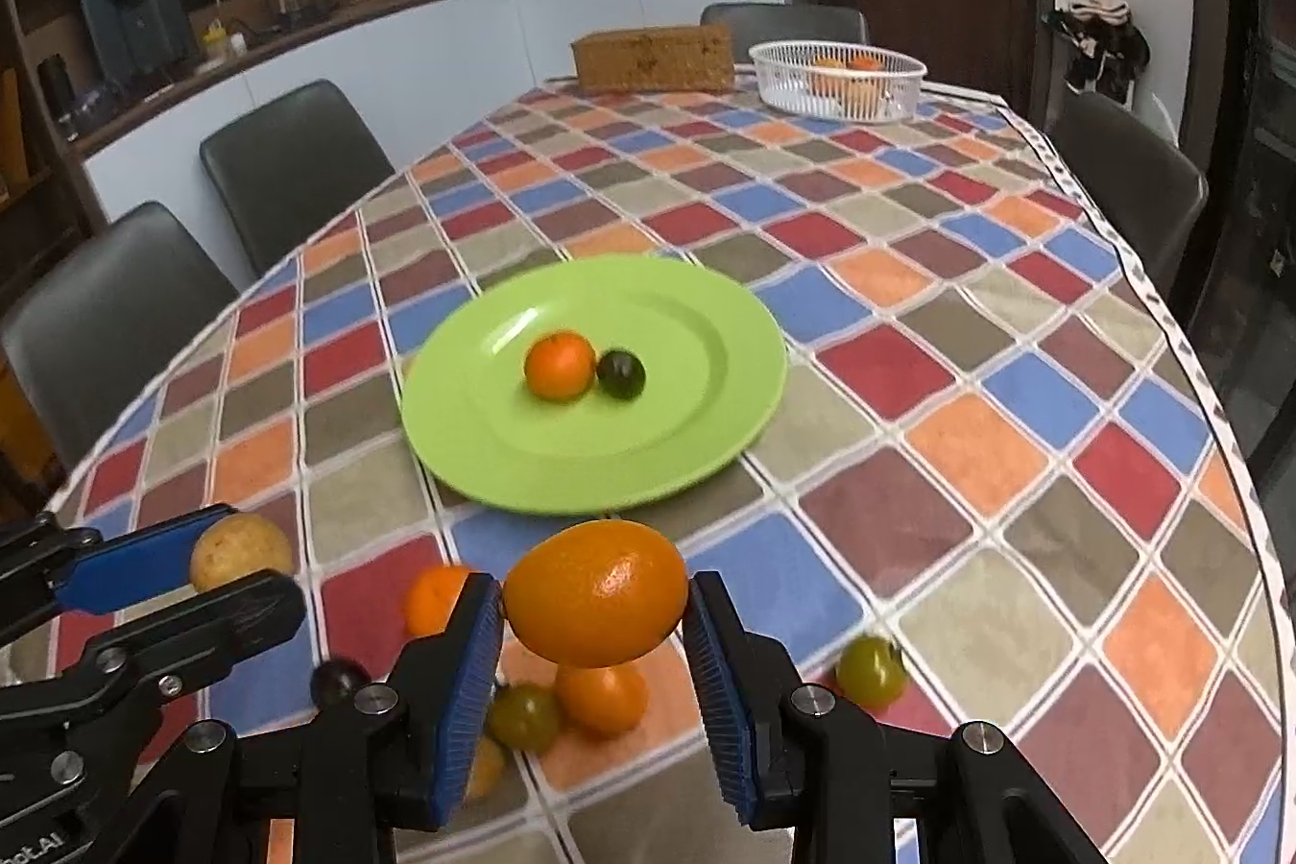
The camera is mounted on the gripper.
When sorting by increasing size, is it an error if the orange oval fruit at (591, 596) comes later than the brown woven box at (656, 59)?
1. yes
2. no
Answer:
1
If the ratio of the length of the orange oval fruit at (591, 596) to the length of the brown woven box at (656, 59) were reported as greater than 1, would that be an error?
1. no
2. yes
Answer:
2
